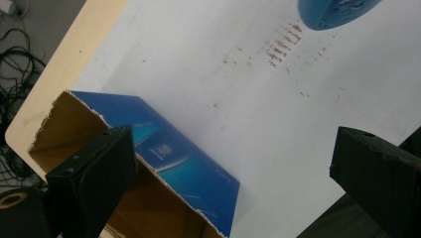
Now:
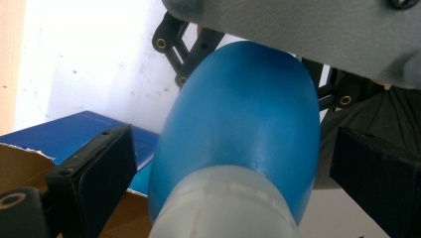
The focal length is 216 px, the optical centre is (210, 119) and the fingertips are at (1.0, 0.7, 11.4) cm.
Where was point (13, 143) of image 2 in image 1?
[84, 100]
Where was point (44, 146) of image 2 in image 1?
[104, 112]
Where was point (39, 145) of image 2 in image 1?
[102, 110]
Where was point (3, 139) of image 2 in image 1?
[78, 94]
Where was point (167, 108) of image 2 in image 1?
[208, 122]
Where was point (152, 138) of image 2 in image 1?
[187, 143]
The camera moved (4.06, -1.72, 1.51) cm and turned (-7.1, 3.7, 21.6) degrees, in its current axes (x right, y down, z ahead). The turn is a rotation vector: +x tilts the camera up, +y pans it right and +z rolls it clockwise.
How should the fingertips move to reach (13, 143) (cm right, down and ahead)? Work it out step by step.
Same point in image 1: (84, 100)
Lens distortion: small
Without the rotation = (84, 100) rotated by (7.1, -3.7, -21.6) degrees = (61, 125)
Shift in x = 61 − 13 = 48 px
Pixels from centre = 61 − 210 = -149 px
Depth = (focal length × move right − pixels from centre × move ahead) / shift = (216 × 4.06 − (-149) × 1.51) / 48 = (876.96 − (-224.99)) / 48 = 1101.95 / 48 = 23.0 cm
Right of the camera ≈ -21.2 cm
Down from the camera ≈ 2.6 cm
From the fingertips = (right, down, depth) − fingertips = (-21.2, 2.6, 23.0) − (1.0, 0.7, 11.4) = (-22.2, 1.9, 11.6) cm
Between the fingers? no
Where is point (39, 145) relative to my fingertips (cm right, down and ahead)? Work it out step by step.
Same point in image 1: (102, 110)
Lens distortion: small
Without the rotation = (102, 110) rotated by (7.1, -3.7, -21.6) degrees = (84, 128)
Shift in x = 84 − 39 = 45 px
Pixels from centre = 84 − 210 = -126 px
Depth = (focal length × move right − pixels from centre × move ahead) / shift = (216 × 4.06 − (-126) × 1.51) / 45 = (876.96 − (-190.26)) / 45 = 1067.22 / 45 = 23.7 cm
Right of the camera ≈ -19.0 cm
Down from the camera ≈ 2.9 cm
From the fingertips = (right, down, depth) − fingertips = (-19.0, 2.9, 23.7) − (1.0, 0.7, 11.4) = (-20.0, 2.2, 12.3) cm
Between the fingers? no
